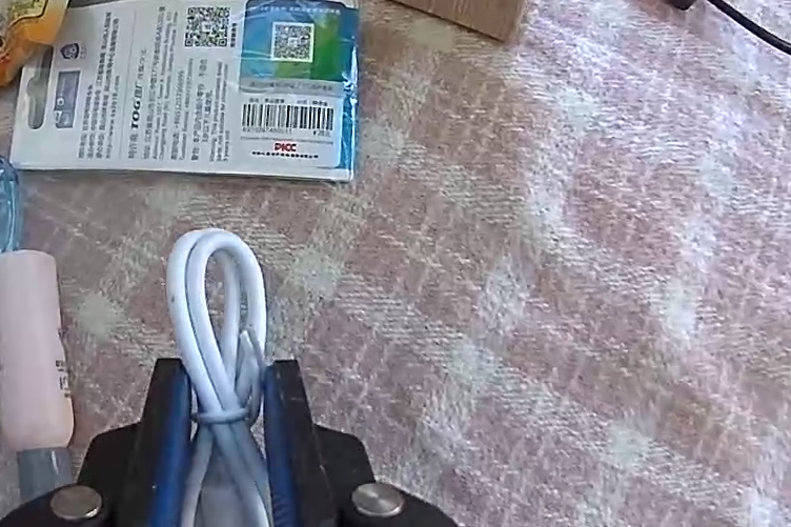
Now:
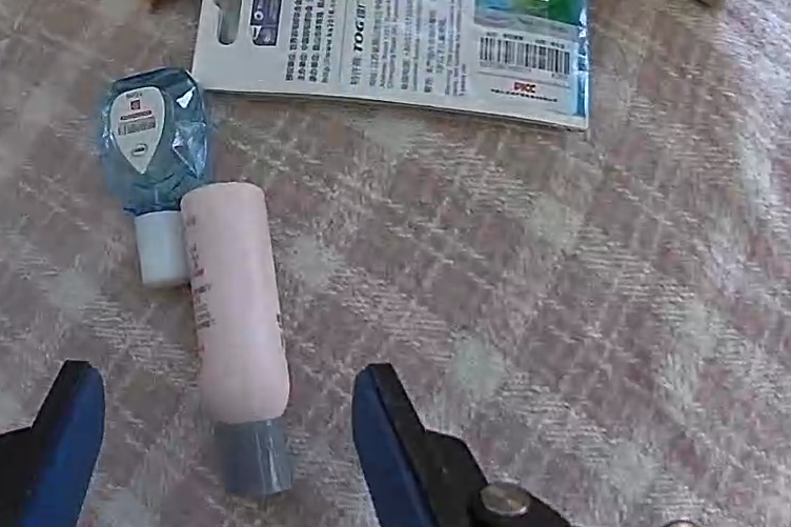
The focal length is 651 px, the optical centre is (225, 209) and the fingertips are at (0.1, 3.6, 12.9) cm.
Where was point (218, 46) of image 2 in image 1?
[29, 131]
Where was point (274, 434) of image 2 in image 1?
[58, 461]
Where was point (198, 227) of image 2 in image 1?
out of view
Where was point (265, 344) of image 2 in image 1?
[46, 385]
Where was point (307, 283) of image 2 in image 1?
[94, 334]
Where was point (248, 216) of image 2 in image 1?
[32, 278]
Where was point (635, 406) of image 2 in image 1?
[398, 444]
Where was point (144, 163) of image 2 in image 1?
out of view
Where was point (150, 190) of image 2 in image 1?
out of view
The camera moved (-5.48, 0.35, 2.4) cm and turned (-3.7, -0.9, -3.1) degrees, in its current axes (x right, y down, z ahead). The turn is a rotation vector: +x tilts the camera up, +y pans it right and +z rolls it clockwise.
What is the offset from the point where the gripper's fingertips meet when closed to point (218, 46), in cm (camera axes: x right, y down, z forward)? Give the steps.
In image 1: (29, 131)
Lens distortion: small
With the camera's turn undone = (29, 131) rotated by (3.7, 0.9, 3.1) degrees = (44, 78)
Disparity in x = 44 − 218 = -174 px
Pixels from centre = 44 − 225 = -181 px
Depth = (focal length × move right − pixels from centre × move ahead) / disparity = (651 × (-5.48) − (-181) × 2.4) / (-174) = (-3567.48 − (-434.4)) / (-174) = -3133.08 / (-174) = 18.0 cm
Right of the camera = (x − centre x) × depth / focal length = (218 − 225) × 18.0 / 651 = -0.2 cm
Down from the camera = (y − centre y) × depth / focal length = (46 − 209) × 18.0 / 651 = -4.5 cm
Offset = (right, down, depth) − fingertips = (-0.2, -4.5, 18.0) − (0.1, 3.6, 12.9) = (-0.3, -8.1, 5.1) cm
If I closed now, would that point be between the fingertips? no
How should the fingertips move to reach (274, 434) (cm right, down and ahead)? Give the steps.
In image 1: (58, 461)
Lens distortion: too large to triangulate
Estimated depth ≈ 13.4 cm
Right of the camera ≈ 1.1 cm
Down from the camera ≈ 4.9 cm
Offset = (right, down, depth) − fingertips = (1.1, 4.9, 13.4) − (0.1, 3.6, 12.9) = (1.0, 1.3, 0.5) cm
If I closed now, would that point be between the fingertips? maybe
